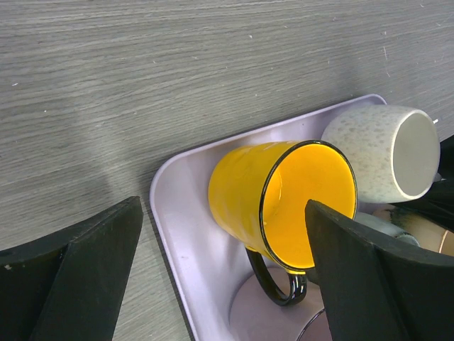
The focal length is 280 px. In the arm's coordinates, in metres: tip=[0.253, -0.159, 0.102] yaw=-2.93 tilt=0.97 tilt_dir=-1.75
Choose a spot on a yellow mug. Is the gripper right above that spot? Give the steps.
Yellow mug: pixel (264, 184)
Spot straight below the gripper: (173, 190)
Gap right in the picture ≈ 0.028 m
Gap up in the picture ≈ 0.009 m
Picture right, in the arm's axes = (cos(yaw), sin(yaw)) = (cos(-2.93), sin(-2.93)) = (-0.978, -0.210)
Picture up, in the arm's axes = (-sin(yaw), cos(yaw)) = (0.210, -0.978)
Move = gap right × picture right + gap up × picture up = 0.028 × (-0.978, -0.210) + 0.009 × (0.210, -0.978) = (-0.025, -0.015) m
New position = tip + move = (0.253, -0.159) + (-0.025, -0.015) = (0.228, -0.174) m
Distance to move = √((-0.025)² + (-0.015)²) = 0.029 m
Lined up (within 0.02 m)? 0.029 ≥ 0.02, so no
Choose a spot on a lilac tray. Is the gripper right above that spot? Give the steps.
Lilac tray: pixel (208, 262)
Spot straight below the gripper: (173, 190)
Gap right in the picture ≈ 0.033 m
Gap up in the picture ≈ -0.063 m
Picture right, in the arm's axes = (cos(yaw), sin(yaw)) = (cos(-2.93), sin(-2.93)) = (-0.978, -0.210)
Picture up, in the arm's axes = (-sin(yaw), cos(yaw)) = (0.210, -0.978)
Move = gap right × picture right + gap up × picture up = 0.033 × (-0.978, -0.210) + (-0.063) × (0.210, -0.978) = (-0.046, 0.055) m
New position = tip + move = (0.253, -0.159) + (-0.046, 0.055) = (0.207, -0.104) m
Distance to move = √((-0.046)² + 0.055²) = 0.072 m
Lined up (within 0.02 m)? 0.072 ≥ 0.02, so no
